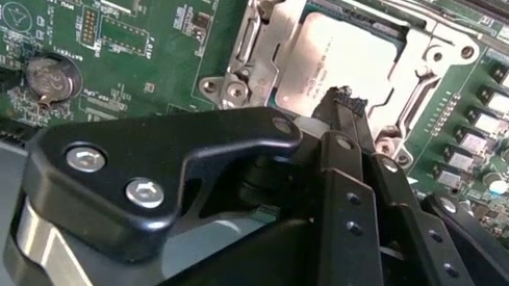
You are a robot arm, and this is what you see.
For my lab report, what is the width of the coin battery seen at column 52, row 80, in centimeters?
Best guess: 2.3 centimeters.
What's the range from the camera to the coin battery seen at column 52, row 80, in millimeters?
Depth: 177 millimeters.
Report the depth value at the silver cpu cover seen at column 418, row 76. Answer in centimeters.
Somewhere near 16.9 centimeters.
